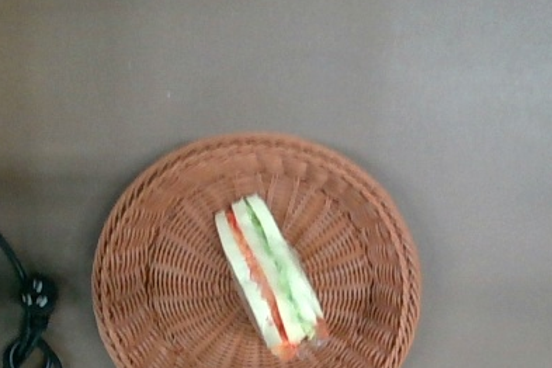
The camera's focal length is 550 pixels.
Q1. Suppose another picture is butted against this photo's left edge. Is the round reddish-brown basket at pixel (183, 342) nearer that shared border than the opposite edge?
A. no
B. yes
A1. B.

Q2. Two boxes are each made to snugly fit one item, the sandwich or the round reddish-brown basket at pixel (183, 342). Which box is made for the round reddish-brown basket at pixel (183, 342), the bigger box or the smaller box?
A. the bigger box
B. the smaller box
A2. A.

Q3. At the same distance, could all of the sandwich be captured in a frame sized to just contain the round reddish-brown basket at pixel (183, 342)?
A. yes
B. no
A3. A.

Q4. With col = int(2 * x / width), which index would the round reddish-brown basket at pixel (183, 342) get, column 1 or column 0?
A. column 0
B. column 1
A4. A.

